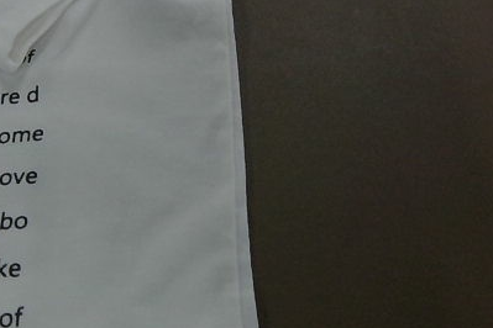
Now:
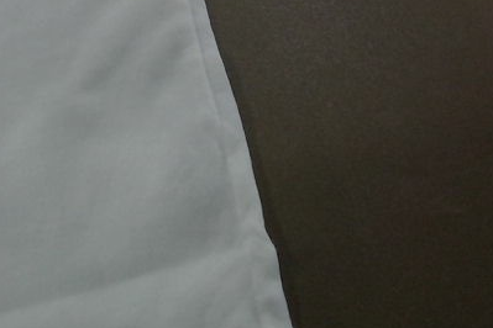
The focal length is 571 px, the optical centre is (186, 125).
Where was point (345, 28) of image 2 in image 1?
[359, 297]
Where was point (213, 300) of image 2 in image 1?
out of view
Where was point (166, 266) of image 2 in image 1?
out of view
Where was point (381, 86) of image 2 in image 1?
out of view
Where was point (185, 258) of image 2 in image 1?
out of view
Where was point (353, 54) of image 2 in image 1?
[362, 324]
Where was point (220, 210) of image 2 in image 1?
out of view
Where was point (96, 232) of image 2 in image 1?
out of view
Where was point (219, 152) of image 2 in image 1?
out of view
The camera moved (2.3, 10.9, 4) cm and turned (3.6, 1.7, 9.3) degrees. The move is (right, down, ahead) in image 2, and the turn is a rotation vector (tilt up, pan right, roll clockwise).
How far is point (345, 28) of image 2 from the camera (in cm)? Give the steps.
Match in image 1: (359, 297)
Lens distortion: small
Without the rotation = (359, 297) rotated by (-3.6, -1.7, -9.3) degrees = (373, 305)
Disparity in y = 305 - 28 = 277 px
Pixels from centre = 305 - 125 = 180 px
Depth = (focal length × move down - pixels from centre × move ahead) / disparity = (571 × 10.9 - 180 × 4) / 277 = (6223.9 - 720) / 277 = 5503.9 / 277 = 19.9 cm
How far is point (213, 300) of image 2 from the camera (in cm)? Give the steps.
Match in image 1: out of view, so can't triangulate
Estimated depth ≈ 16.7 cm
